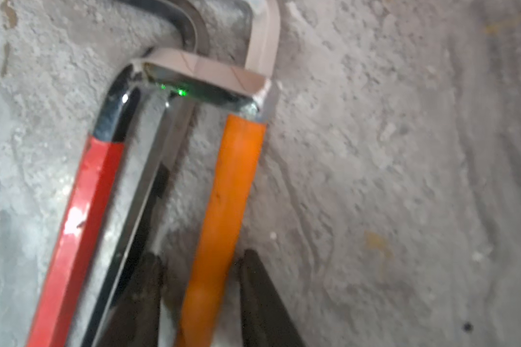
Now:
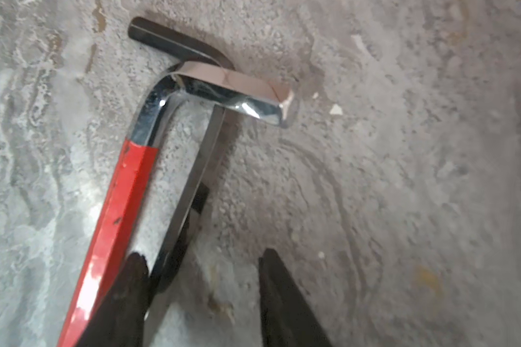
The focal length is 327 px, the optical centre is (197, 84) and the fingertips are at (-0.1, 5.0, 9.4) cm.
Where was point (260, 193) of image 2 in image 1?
[206, 182]
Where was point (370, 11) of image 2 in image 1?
out of view
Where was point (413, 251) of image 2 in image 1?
[361, 218]
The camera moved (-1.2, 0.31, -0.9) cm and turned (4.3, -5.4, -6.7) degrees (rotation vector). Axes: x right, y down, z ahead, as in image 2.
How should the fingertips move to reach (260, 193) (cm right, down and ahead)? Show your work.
Match in image 1: (206, 182)
Lens distortion: small
Corrected for the turn = (206, 182) rotated by (-4.3, 5.4, 6.7) degrees = (224, 212)
Shift in x = 224 - 260 = -36 px
Pixels from centre = 224 - 197 = 27 px
Depth = (focal length * move right - pixels from centre * move ahead) / shift = (327 * (-1.2) - 27 * (-0.9)) / (-36) = (-392.4 - (-24.3)) / (-36) = -368.1 / (-36) = 10.2 cm
Right of the camera ≈ 2.0 cm
Down from the camera ≈ 3.2 cm
Offset = (right, down, depth) - fingertips = (2.0, 3.2, 10.2) - (-0.1, 5.0, 9.4) = (2.1, -1.8, 0.8) cm
Between the fingers? no
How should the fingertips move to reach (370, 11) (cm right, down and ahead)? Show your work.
Match in image 1: out of view, so can't triangulate
Estimated depth ≈ 10.6 cm
Right of the camera ≈ 5.7 cm
Down from the camera ≈ -2.2 cm
Offset = (right, down, depth) - fingertips = (5.7, -2.2, 10.6) - (-0.1, 5.0, 9.4) = (5.8, -7.2, 1.2) cm
Between the fingers? no
